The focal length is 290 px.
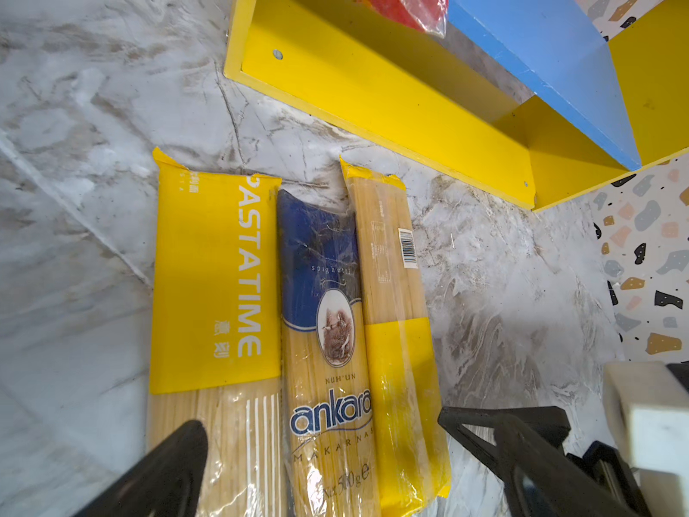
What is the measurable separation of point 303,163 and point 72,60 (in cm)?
16.8

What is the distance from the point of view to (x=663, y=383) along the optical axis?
11.6 centimetres

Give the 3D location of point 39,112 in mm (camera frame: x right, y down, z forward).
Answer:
(-192, -86, 194)

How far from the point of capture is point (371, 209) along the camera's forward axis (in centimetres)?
27.5

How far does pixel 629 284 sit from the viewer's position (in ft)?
2.042

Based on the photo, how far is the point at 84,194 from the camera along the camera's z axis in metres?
0.194

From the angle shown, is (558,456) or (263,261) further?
(263,261)

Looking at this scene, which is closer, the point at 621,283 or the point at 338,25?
the point at 338,25

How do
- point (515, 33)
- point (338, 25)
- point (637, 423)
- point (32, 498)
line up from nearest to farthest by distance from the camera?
point (637, 423), point (32, 498), point (515, 33), point (338, 25)

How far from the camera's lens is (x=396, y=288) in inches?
10.59

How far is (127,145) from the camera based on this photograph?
21.4 cm

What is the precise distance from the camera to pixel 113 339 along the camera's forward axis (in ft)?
0.596

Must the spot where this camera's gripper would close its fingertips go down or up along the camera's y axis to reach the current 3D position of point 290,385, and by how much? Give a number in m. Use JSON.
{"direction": "down", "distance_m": 0.028}

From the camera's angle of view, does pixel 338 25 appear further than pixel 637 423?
Yes

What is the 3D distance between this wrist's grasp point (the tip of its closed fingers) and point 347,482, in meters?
0.142

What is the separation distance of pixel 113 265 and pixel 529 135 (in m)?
0.615

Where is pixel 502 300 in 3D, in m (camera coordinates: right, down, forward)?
(0.219, 0.055, 0.392)

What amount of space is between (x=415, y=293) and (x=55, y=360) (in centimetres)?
26.0

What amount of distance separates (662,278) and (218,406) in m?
0.844

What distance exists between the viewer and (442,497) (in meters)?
0.268

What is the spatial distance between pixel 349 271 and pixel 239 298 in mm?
92

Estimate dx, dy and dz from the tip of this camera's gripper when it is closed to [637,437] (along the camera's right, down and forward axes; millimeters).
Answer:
(118, 13, 20)

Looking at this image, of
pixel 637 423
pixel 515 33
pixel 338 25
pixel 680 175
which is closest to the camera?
pixel 637 423

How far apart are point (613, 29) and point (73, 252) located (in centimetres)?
90.7

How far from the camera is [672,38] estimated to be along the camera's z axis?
37.5cm

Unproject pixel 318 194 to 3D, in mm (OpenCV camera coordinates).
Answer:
(-25, -57, 285)

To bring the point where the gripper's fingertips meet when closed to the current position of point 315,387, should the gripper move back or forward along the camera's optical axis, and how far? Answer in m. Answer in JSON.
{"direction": "forward", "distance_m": 0.112}
